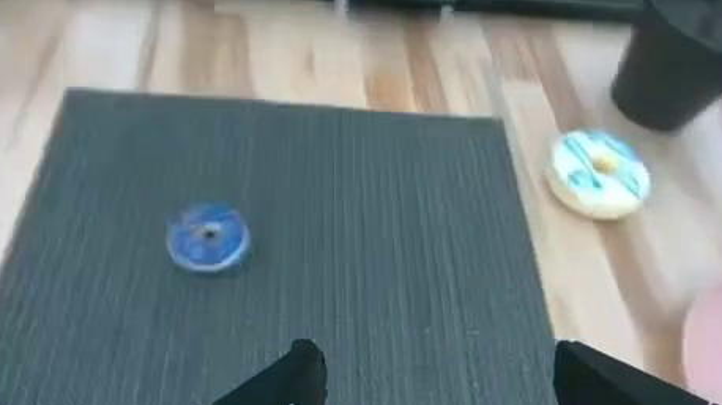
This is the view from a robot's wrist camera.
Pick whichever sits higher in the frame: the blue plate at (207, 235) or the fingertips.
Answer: the blue plate at (207, 235)
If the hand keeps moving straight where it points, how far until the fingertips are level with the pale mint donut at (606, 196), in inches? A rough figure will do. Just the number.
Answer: 11
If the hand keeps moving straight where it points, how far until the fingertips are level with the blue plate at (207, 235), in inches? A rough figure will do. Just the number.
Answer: 9
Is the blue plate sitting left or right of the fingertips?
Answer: left
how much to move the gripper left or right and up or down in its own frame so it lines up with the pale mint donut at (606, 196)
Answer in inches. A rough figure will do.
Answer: 6 right; 1 down
